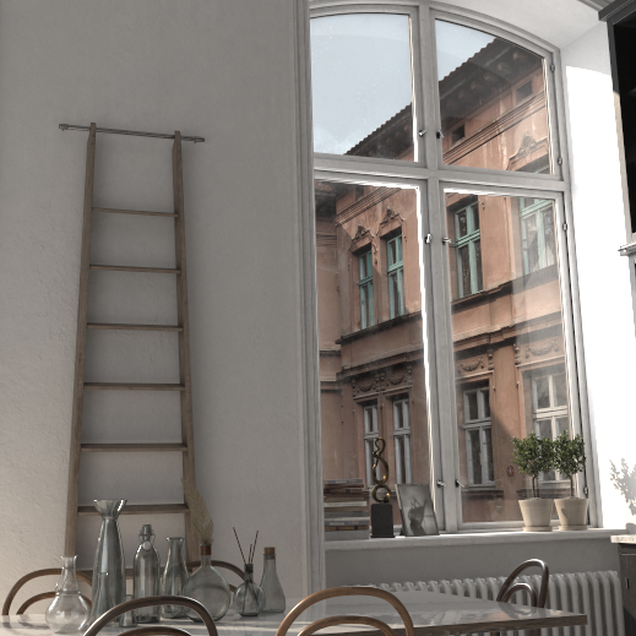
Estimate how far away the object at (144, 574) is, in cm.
347.5
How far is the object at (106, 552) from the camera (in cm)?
355.1
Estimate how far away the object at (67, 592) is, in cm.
325.6
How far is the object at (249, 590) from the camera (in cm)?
358.5
